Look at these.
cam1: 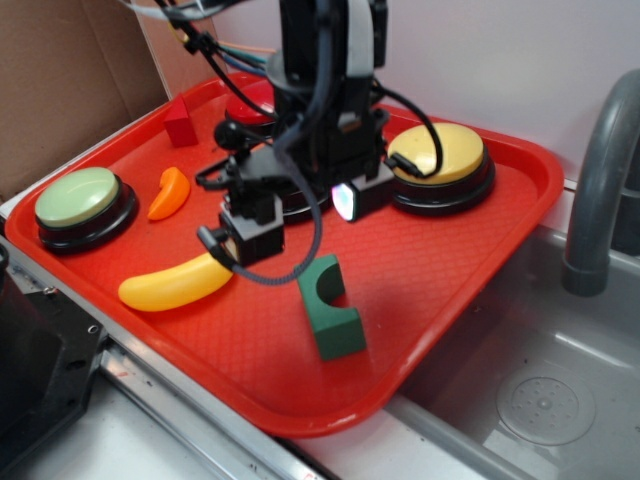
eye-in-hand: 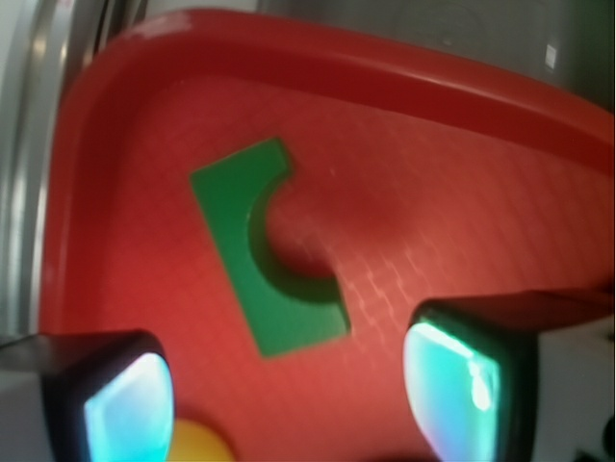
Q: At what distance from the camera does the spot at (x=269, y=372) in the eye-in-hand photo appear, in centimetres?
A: roughly 12.5 centimetres
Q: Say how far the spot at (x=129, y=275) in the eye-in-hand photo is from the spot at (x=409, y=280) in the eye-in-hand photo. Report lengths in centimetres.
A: roughly 11.0 centimetres
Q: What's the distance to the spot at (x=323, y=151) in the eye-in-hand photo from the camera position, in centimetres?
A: roughly 11.7 centimetres
